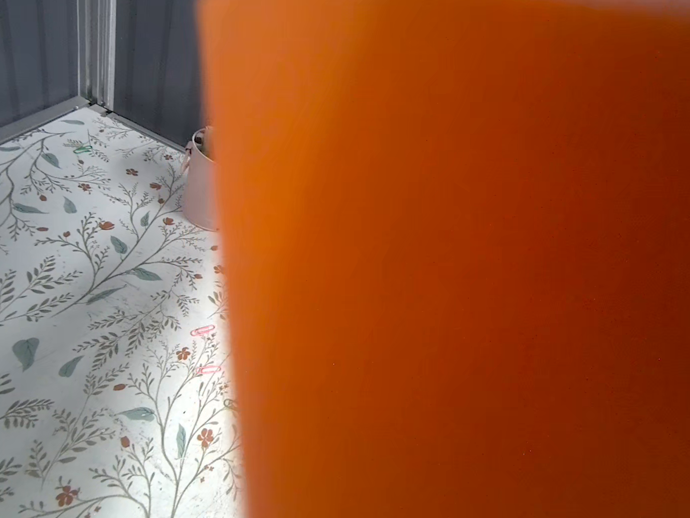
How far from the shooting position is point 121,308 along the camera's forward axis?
0.40 metres

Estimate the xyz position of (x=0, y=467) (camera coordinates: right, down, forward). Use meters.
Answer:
(-0.270, 0.152, 0.283)

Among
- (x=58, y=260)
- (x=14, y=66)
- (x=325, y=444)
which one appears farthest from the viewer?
(x=14, y=66)

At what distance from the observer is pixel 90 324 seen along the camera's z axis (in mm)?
375

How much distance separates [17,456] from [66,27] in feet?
1.90

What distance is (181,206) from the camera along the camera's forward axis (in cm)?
53.7

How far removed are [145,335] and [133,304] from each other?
43mm

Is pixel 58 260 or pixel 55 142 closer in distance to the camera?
pixel 58 260

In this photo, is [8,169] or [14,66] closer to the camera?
[8,169]

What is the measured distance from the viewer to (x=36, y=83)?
1.738 feet

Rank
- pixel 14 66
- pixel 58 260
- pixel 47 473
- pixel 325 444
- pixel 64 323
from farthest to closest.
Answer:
pixel 14 66 → pixel 58 260 → pixel 64 323 → pixel 47 473 → pixel 325 444

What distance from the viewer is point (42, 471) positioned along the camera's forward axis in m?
0.29

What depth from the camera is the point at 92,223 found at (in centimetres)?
45.2

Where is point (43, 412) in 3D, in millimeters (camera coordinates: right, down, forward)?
(-265, 125, 314)

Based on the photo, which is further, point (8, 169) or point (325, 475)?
point (8, 169)

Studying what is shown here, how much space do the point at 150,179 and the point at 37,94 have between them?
0.22 m

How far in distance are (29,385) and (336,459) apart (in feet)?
1.20

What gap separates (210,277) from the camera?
1.565ft

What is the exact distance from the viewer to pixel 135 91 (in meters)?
0.64

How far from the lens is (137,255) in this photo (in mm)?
450

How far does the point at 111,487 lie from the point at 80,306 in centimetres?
17.9

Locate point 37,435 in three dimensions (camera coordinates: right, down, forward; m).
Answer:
(-0.260, 0.139, 0.302)

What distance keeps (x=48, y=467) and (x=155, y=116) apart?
57.8 cm
